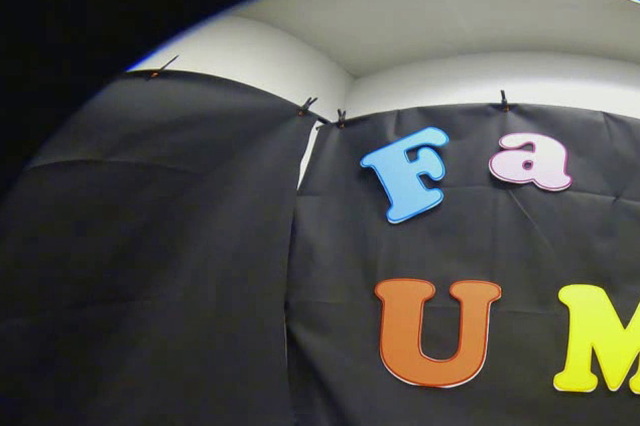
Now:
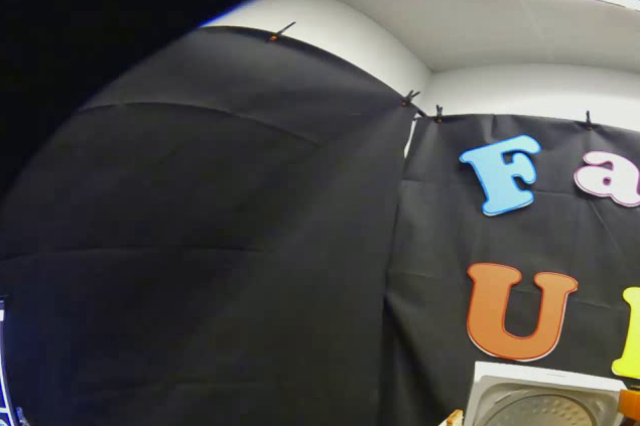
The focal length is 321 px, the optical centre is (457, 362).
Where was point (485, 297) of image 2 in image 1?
[396, 318]
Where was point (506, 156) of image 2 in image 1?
[411, 153]
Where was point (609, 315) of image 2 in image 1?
[544, 322]
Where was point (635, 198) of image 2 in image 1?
[563, 180]
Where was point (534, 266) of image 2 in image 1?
[450, 275]
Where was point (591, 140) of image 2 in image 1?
[508, 122]
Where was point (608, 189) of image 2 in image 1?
[529, 174]
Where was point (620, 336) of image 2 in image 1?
[560, 345]
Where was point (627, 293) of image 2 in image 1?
[563, 293]
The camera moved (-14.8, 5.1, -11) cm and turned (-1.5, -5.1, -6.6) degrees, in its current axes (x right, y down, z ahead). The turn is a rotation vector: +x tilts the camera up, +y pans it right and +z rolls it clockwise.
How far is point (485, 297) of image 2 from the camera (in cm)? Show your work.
Same point in image 1: (396, 318)
Lens distortion: too large to triangulate
Depth by eye ≈ 91.2 cm
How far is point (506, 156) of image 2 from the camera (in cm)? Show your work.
Same point in image 1: (411, 153)
Lens distortion: too large to triangulate
Depth by eye ≈ 83.8 cm
